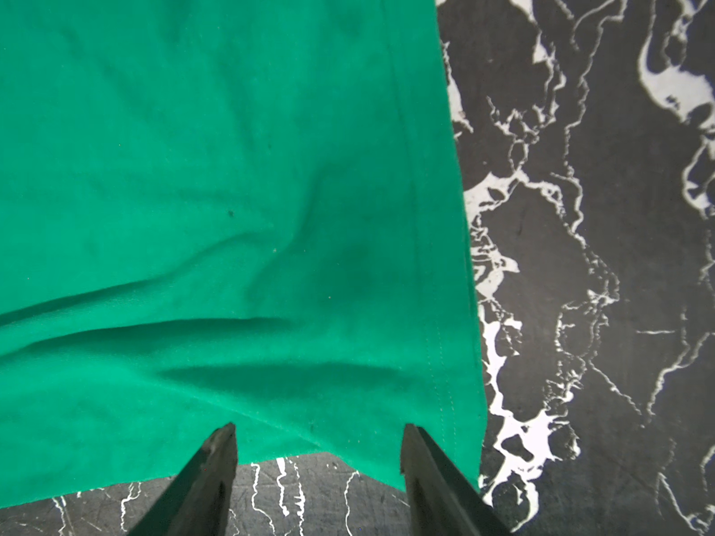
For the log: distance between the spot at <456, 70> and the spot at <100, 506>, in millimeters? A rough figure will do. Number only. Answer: 291
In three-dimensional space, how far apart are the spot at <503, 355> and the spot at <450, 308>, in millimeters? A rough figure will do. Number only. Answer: 35
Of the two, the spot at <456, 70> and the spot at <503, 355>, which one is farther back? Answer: spot at <503, 355>
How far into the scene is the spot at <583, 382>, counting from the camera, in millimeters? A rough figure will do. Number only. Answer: 160
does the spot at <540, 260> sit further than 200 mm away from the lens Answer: Nope.
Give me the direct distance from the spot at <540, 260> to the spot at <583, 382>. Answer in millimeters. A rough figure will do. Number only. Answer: 62
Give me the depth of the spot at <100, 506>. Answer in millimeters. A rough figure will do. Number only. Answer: 162
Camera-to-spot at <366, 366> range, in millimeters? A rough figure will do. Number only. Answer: 150
